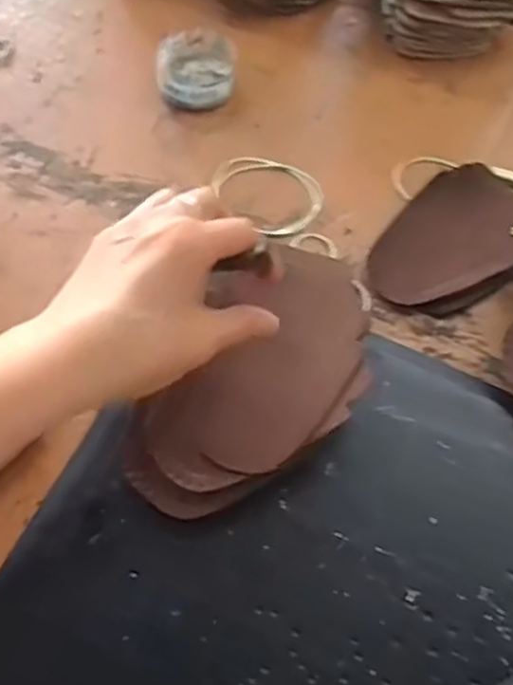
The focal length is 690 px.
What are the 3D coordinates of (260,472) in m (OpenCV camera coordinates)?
(0.002, 0.069, 0.373)

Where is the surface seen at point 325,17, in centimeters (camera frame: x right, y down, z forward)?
(6.2, -29.4, 62.3)

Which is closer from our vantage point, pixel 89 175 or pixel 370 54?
pixel 89 175

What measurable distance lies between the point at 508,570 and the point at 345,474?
100mm

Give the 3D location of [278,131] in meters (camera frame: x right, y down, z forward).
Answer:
(0.017, -0.169, 0.553)

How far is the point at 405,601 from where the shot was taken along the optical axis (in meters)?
0.38

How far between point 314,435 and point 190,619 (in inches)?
4.56

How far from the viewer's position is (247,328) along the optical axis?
349 mm

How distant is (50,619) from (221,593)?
0.305ft

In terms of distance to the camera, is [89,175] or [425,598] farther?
[89,175]

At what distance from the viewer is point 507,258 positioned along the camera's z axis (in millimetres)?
496

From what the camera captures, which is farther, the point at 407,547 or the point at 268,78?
the point at 268,78

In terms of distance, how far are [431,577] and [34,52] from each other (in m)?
0.51

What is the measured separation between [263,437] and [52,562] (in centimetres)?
13.3

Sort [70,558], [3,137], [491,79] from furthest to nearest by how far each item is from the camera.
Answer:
[491,79] > [3,137] > [70,558]

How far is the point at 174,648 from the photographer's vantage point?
357mm

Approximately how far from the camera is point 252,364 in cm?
38.4

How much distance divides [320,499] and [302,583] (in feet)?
0.15

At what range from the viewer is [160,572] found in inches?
14.68

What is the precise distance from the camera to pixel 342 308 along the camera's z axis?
422 mm

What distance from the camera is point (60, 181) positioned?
20.24 inches

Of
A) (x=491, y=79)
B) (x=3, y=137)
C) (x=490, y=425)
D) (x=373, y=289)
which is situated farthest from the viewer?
(x=491, y=79)

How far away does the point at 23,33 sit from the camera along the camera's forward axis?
58.8 centimetres
